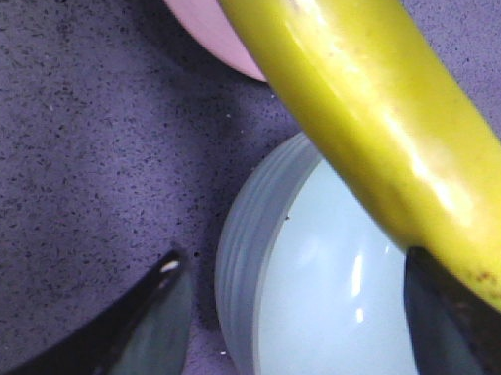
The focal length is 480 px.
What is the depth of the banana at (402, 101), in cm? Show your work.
True size ≈ 4.0 cm
Endpoints: (323, 155), (448, 71)
Size in the image = sqrt((448 - 323)^2 + (155 - 71)^2) = 151 px
Depth = focal length * true size / size in the image = 480 * 4.0 / 151 = 12.7 cm
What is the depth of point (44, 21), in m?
0.226
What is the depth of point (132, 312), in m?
0.084
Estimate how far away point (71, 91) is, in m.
0.238
